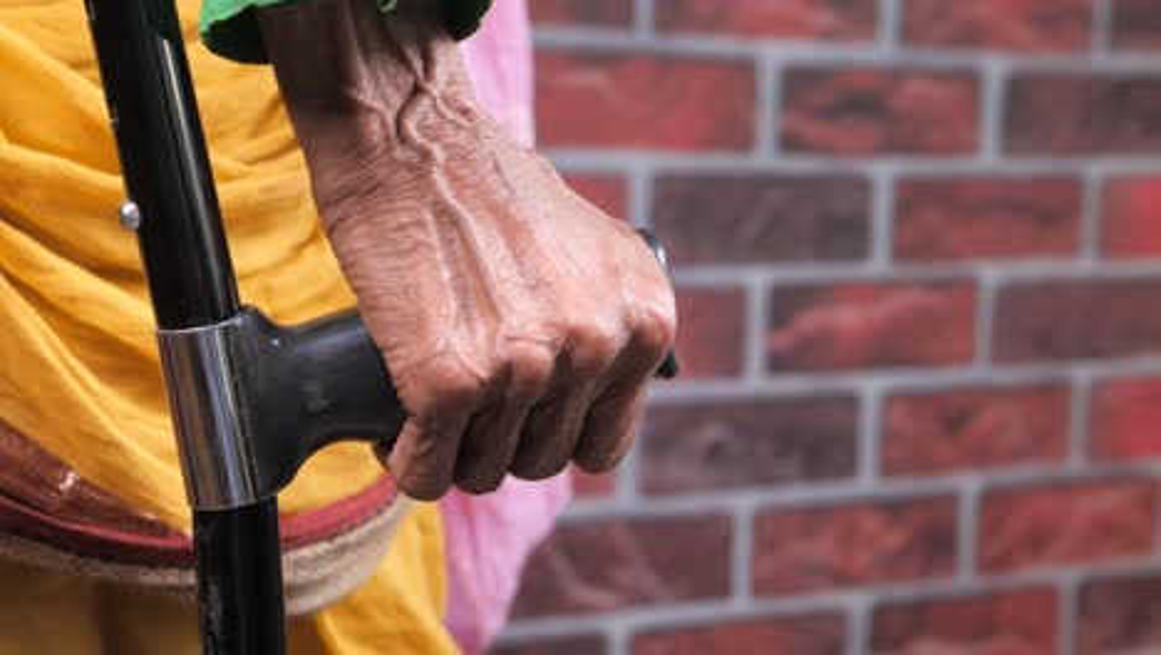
The red brick near (646, 102) is how far from the camera? No need to be exact.
Roughly 7ft.
Find the distance between pixel (1000, 460) and the camera. No need to be exact.
Maybe 8ft.
Guess how far pixel (547, 199) is from the lens. No need to be exact.
Estimated at 4ft.
Tell me the distance between the camera and pixel (705, 512). No need to be exact.
8ft.
distance from camera to pixel (45, 271)? No need to be exact.
Somewhere near 5ft.
